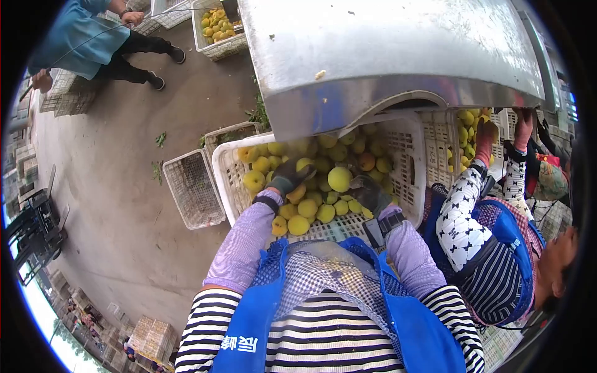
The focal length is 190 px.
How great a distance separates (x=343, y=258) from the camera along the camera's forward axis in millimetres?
271

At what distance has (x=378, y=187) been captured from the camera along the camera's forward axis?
0.421 metres

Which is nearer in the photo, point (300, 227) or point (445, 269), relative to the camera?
point (445, 269)

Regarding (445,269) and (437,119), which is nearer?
(445,269)

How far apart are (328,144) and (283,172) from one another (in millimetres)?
179

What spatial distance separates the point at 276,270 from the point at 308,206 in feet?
1.081

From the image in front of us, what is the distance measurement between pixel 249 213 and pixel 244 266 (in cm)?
11.7

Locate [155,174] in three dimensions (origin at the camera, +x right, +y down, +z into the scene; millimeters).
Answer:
(-1247, -90, 1380)

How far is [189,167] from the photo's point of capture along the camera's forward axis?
4.600 ft

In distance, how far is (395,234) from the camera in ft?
1.237

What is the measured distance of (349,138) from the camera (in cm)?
56.8

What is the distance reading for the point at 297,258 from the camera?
0.254 m

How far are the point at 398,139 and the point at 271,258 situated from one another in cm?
49.9

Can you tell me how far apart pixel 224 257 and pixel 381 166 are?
0.540m

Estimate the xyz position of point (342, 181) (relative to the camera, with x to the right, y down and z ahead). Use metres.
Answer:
(0.115, -0.008, 0.446)

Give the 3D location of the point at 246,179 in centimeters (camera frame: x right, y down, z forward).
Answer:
(-13.8, -1.7, 54.9)

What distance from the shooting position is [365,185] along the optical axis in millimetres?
401

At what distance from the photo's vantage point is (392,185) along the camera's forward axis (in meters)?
0.615

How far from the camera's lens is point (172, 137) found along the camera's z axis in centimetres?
132.8

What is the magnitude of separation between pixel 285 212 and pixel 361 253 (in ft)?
1.028
